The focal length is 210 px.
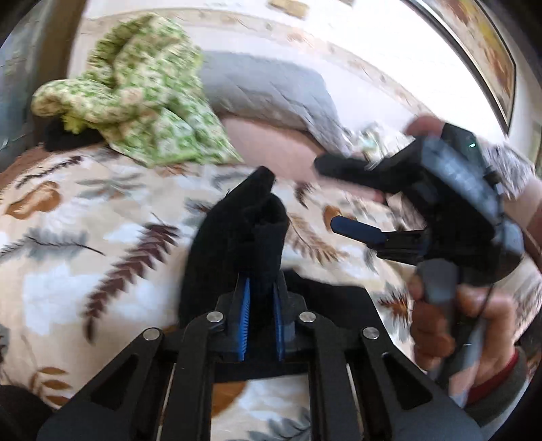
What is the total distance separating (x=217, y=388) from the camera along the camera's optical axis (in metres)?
0.15

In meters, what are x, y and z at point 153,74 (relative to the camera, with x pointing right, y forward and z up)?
(-0.246, 0.345, 0.339)

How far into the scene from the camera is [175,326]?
0.644 ft

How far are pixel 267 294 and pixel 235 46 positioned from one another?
888mm

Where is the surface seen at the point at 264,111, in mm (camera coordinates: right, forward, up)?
(10, 564, 330)

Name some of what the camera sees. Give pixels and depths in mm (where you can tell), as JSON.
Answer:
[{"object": "pink sheet", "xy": [267, 138], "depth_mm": 630}, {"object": "cream leaf-print blanket", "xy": [84, 257], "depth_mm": 202}, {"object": "black pants", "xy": [237, 244]}, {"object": "crumpled green-and-white patterned cloth", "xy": [141, 94], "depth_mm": 345}, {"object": "grey quilted cover", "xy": [271, 91], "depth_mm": 526}]

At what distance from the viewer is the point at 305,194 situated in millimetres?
584

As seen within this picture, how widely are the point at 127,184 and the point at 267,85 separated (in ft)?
1.53

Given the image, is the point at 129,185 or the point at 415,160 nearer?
the point at 415,160

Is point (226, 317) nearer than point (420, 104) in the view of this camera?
Yes

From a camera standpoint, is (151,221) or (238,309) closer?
(238,309)

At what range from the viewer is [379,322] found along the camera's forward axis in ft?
0.85

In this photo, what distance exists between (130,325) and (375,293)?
40.5cm

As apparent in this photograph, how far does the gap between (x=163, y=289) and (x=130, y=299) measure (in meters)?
0.04

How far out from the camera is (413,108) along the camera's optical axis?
79.4 cm

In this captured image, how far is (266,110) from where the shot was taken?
0.56 metres

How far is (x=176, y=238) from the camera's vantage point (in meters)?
0.30

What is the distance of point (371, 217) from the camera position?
62.9 centimetres
